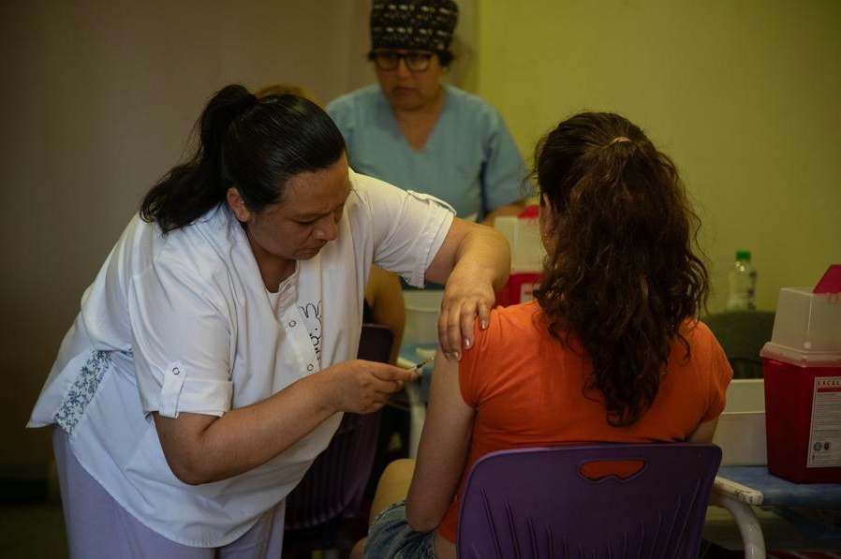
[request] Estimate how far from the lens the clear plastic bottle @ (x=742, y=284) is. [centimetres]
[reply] 323.0 cm
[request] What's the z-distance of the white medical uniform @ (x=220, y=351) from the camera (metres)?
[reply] 2.213 m
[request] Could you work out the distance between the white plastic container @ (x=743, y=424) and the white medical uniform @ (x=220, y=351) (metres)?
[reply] 0.874 m
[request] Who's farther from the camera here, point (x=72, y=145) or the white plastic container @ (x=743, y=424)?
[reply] point (x=72, y=145)
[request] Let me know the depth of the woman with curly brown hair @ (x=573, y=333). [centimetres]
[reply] 214.8 cm
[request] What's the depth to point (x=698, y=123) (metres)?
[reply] 3.342 m
